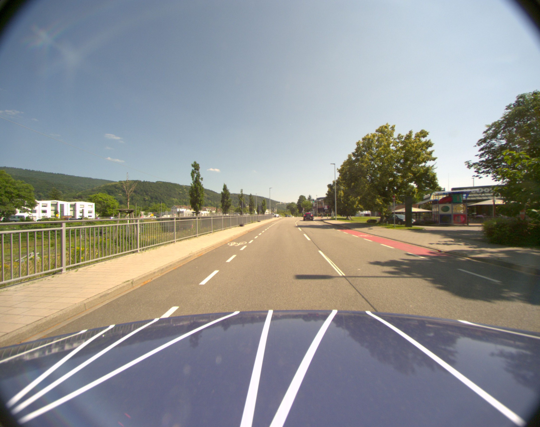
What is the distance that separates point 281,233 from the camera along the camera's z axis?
15.4m

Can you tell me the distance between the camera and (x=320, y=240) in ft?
37.2

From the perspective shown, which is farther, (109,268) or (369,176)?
(369,176)

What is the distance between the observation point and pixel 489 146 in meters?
14.3

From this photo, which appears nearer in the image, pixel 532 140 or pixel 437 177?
pixel 532 140

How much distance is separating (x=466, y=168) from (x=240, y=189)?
84.5 feet

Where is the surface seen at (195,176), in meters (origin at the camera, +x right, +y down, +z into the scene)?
(-6.33, -3.27, 15.97)

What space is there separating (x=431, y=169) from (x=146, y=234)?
22817 mm

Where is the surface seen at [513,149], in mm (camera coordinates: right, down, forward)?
(16390, -4439, 12810)

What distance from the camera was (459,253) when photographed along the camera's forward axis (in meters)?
7.30

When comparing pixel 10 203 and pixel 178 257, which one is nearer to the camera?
pixel 178 257

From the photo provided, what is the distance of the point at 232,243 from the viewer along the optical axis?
36.2 feet

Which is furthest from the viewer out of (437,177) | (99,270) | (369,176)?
(369,176)

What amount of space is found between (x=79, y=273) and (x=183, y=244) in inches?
185

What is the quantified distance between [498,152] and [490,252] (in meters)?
12.7

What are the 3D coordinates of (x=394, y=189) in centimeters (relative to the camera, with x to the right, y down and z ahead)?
(1311, -276, 2014)

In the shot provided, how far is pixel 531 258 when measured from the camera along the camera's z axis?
6.01m

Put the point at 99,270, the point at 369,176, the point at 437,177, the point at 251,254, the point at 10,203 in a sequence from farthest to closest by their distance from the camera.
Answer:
the point at 10,203, the point at 369,176, the point at 437,177, the point at 251,254, the point at 99,270

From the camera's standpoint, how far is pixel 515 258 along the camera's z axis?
6.15 meters

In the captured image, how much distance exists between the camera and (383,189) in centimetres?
2094

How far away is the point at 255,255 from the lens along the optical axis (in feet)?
25.1

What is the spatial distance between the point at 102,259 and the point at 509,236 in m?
15.7

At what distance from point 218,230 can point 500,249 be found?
16.0 metres
